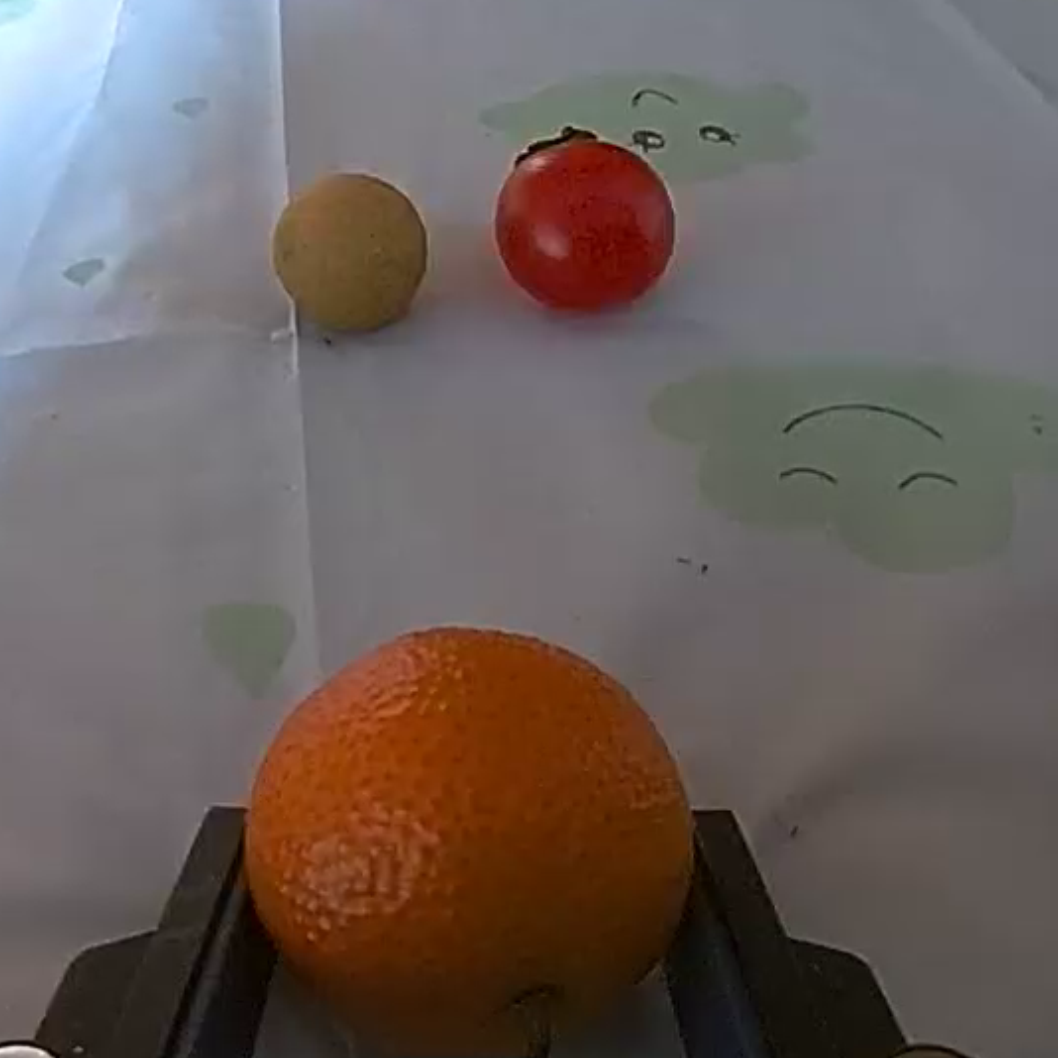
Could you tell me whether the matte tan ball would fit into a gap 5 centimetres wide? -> Yes.
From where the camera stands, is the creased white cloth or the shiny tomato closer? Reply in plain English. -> The shiny tomato is the nearer one.
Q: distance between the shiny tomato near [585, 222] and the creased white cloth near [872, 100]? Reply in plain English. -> Around 10.3 centimetres, point to point.
